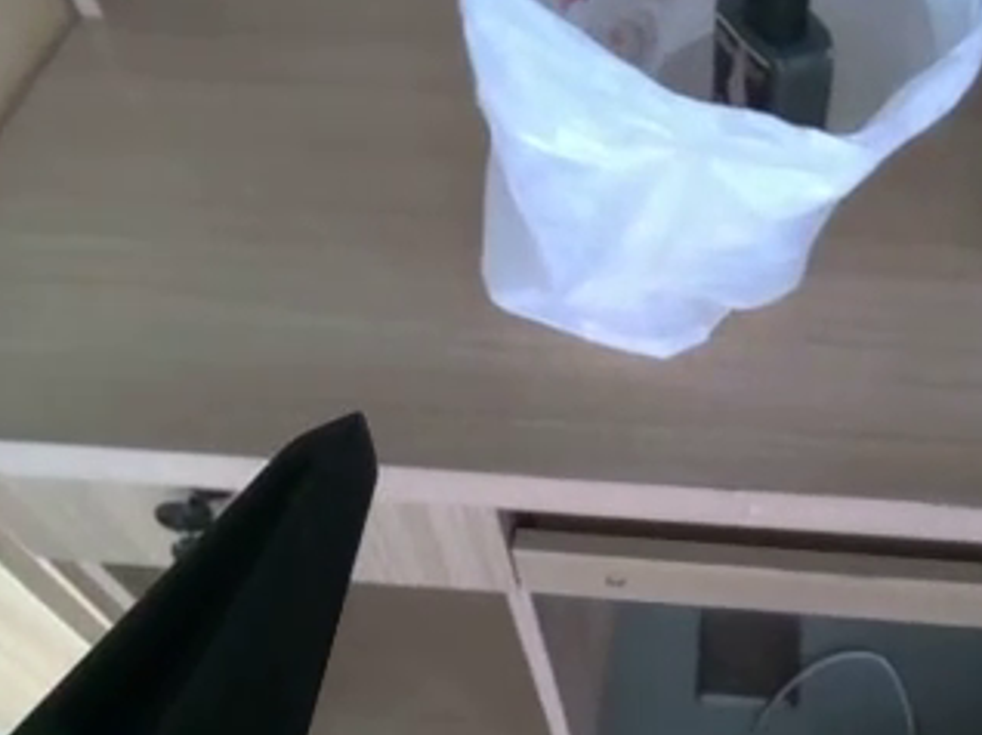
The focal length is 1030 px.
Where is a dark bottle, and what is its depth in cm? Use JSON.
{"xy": [770, 38], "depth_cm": 45.9}
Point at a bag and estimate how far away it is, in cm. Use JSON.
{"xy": [659, 193], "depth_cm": 38.5}
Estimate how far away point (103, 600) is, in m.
0.746
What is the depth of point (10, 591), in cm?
69.3
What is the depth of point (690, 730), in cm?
108.6
